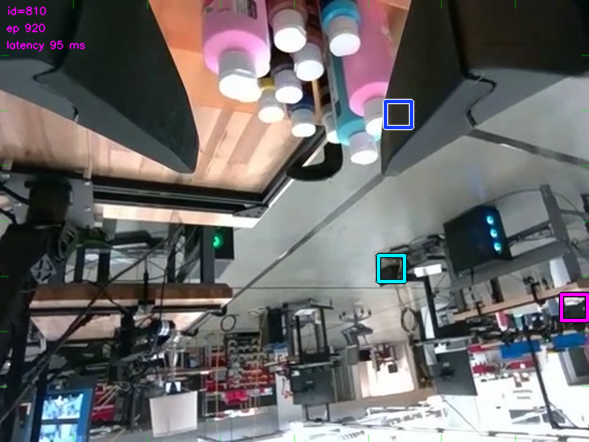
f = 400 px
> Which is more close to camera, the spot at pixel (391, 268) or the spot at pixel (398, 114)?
spot at pixel (398, 114)
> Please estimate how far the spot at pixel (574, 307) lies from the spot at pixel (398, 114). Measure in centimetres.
368
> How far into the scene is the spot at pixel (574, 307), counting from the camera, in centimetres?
297
